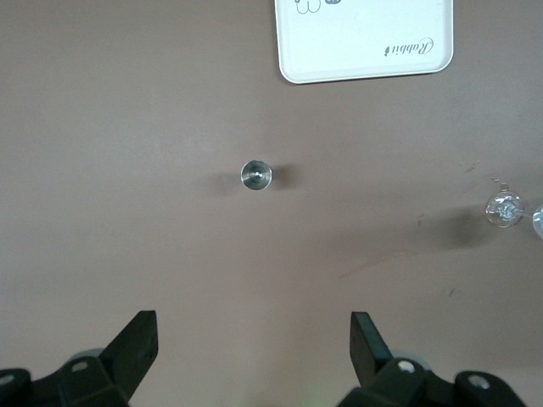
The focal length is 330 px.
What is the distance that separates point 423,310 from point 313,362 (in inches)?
9.69

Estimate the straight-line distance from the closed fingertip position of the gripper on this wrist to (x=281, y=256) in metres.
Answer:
0.481

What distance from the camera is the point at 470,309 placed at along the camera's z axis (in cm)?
65.0

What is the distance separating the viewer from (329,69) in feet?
1.939

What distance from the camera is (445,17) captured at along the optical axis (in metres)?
0.575

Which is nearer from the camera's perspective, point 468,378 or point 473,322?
point 468,378

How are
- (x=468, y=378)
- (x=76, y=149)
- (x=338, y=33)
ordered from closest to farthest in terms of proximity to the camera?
(x=468, y=378) → (x=338, y=33) → (x=76, y=149)

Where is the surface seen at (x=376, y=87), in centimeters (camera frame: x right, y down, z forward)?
(18.6, -21.7, 59.5)

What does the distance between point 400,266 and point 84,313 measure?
645 mm

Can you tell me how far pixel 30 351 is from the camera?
0.682 m

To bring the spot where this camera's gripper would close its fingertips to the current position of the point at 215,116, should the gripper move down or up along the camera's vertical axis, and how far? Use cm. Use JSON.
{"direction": "up", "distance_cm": 23.0}

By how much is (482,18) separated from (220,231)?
23.96 inches

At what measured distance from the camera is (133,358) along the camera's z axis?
12.9 cm

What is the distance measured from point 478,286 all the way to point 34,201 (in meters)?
0.889

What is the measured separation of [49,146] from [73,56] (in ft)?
0.568

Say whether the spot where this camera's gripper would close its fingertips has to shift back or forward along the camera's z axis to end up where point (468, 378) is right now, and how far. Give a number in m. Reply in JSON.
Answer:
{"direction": "back", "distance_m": 0.068}

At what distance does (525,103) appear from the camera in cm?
59.4

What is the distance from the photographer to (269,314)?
0.660 m

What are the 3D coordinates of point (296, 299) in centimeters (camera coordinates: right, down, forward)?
(4.4, 18.5, 65.5)

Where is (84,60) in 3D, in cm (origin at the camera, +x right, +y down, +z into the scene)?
(-34.9, -26.9, 59.9)

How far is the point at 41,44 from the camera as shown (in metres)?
0.596

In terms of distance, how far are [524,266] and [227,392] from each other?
0.649 metres

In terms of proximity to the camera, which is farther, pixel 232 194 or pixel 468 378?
pixel 232 194

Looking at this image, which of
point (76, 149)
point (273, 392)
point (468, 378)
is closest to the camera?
point (468, 378)

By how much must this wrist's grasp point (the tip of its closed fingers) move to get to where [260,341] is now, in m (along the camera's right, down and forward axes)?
(-0.017, 0.212, 0.505)

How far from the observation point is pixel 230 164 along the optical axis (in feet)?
2.036

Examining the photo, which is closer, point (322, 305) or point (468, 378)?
point (468, 378)
